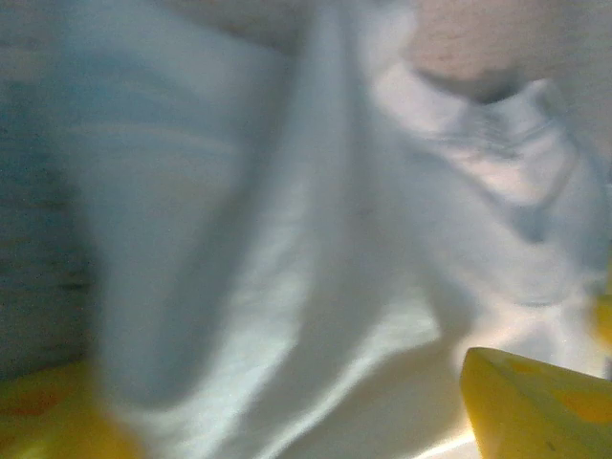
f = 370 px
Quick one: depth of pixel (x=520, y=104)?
Maybe 216 mm.
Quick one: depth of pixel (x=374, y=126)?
Maybe 129 mm.
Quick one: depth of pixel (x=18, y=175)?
Maybe 71 mm.
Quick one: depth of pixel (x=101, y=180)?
Maybe 81 mm.
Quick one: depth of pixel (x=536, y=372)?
Maybe 77 mm.
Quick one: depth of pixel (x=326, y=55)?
Maybe 114 mm.
